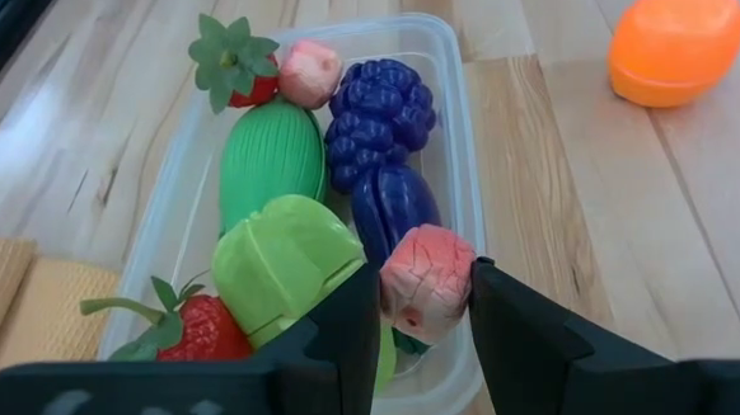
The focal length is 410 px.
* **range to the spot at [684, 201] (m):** 0.173
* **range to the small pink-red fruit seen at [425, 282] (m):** 0.098
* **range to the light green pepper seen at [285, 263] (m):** 0.128
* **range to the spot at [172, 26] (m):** 0.330
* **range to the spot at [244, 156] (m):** 0.171
